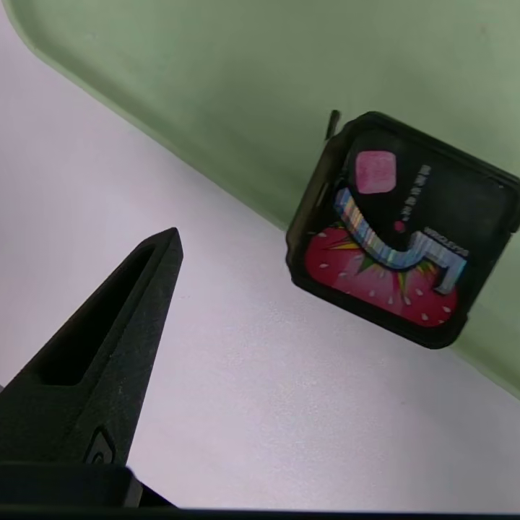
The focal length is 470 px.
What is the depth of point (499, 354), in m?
0.184
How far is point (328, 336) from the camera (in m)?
0.192
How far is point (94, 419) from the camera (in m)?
0.072
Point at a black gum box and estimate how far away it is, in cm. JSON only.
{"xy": [412, 211], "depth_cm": 9.8}
